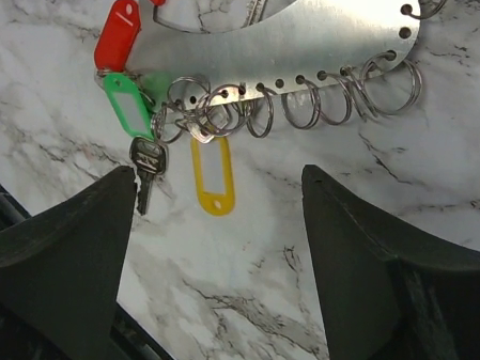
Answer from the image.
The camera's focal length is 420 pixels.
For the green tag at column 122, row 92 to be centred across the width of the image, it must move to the right.
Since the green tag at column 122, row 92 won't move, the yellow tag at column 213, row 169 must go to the left in the image to meet it.
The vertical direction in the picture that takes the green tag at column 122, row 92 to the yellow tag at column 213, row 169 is down.
